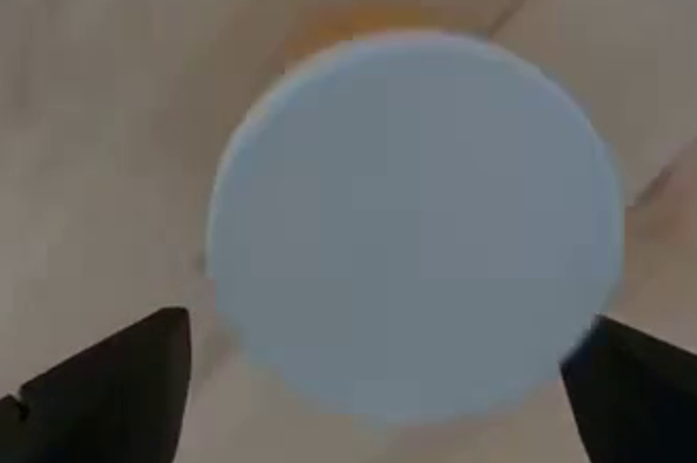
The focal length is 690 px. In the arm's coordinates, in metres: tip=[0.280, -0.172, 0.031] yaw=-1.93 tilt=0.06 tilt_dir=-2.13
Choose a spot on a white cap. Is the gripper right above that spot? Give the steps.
White cap: at (415, 230)
Where the gripper would land: (387, 345)
Error right in the image: about -0.001 m
Error up in the image: about 0.028 m
Image right, in the arm's axes = (cos(yaw), sin(yaw)) = (cos(-1.93), sin(-1.93)) = (-0.352, -0.936)
Image up, in the arm's axes = (-sin(yaw), cos(yaw)) = (0.936, -0.352)
Move = error right * image right + error up * image up = -0.001 * (-0.352, -0.936) + 0.028 * (0.936, -0.352) = (0.027, -0.009) m
Goal = tip + move = (0.280, -0.172) + (0.027, -0.009) = (0.307, -0.181) m
Distance to move = sqrt(0.027^2 + (-0.009)^2) = 0.028 m
Lined up (within 0.02 m)? 0.028 >= 0.02, so no
